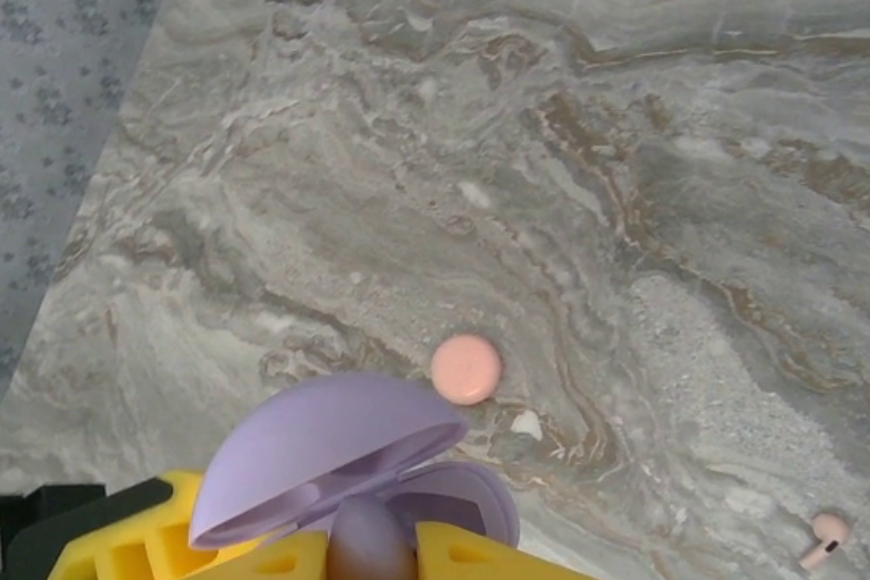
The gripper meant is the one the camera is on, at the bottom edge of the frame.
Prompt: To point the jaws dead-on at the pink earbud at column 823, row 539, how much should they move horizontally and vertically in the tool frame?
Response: 9.7 inches to the right, then 6.9 inches down

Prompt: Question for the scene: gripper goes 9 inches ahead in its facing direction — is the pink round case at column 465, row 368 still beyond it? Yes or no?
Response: yes

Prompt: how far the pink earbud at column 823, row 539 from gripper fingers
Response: 13.8 inches

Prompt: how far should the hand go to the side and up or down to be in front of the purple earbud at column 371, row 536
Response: 0.0 inches to the left, then 0.2 inches up

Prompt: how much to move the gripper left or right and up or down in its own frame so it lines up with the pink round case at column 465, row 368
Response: 2.7 inches to the right, then 5.5 inches down

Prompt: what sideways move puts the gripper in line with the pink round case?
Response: 2.7 inches to the right

